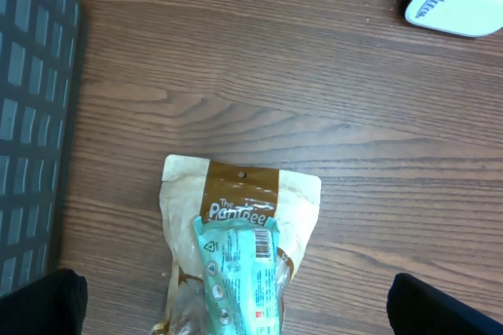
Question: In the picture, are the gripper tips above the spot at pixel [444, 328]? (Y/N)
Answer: Y

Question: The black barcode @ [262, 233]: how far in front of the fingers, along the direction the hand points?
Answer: 6.1 in

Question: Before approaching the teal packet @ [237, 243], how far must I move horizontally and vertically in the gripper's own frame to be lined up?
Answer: Right 0.2 in and down 3.8 in

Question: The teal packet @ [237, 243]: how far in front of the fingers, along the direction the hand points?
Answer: 5.6 in

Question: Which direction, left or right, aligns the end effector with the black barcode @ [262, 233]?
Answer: Right

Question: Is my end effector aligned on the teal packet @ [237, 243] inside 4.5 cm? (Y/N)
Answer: N

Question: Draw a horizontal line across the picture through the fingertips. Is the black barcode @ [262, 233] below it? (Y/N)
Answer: N

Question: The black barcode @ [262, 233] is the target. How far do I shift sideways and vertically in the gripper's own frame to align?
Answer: Right 1.0 in and down 3.7 in

